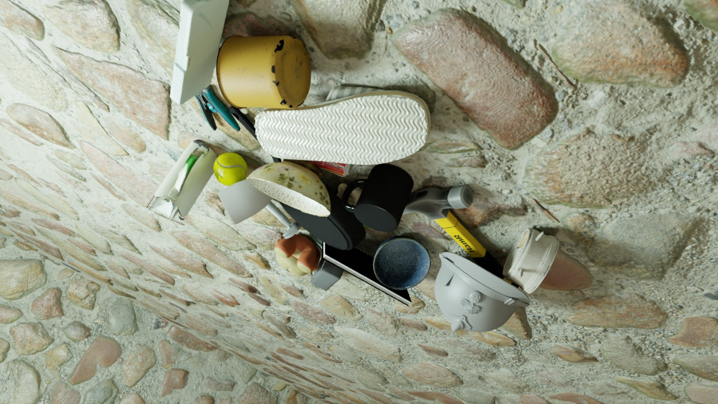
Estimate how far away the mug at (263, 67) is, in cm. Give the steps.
Endpoints: (215, 71), (311, 71)
Actual size ≈ 13.4 cm
Size in pixels = 311 - 215 = 96 px
Focal length ≈ 510 px
Depth = focal length × actual size / size in pixels = 510 × 13.4 / 96 = 71.2 cm
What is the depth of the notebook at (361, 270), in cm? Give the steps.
Endpoints: (322, 244), (408, 291)
Actual size ≈ 20.8 cm
Size in pixels = √((408 - 322)² + (291 - 244)²) = 98 px
Depth = focal length × actual size / size in pixels = 510 × 20.8 / 98 = 108.2 cm
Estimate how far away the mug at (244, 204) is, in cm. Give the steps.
Endpoints: (230, 218), (270, 197)
Actual size ≈ 8.9 cm
Size in pixels = √((270 - 230)² + (218 - 197)²) = 45 px
Depth = focal length × actual size / size in pixels = 510 × 8.9 / 45 = 100.9 cm
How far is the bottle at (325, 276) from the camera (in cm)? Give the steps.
Endpoints: (333, 263), (319, 288)
Actual size ≈ 6.7 cm
Size in pixels = √((333 - 319)² + (288 - 263)²) = 29 px
Depth = focal length × actual size / size in pixels = 510 × 6.7 / 29 = 117.8 cm
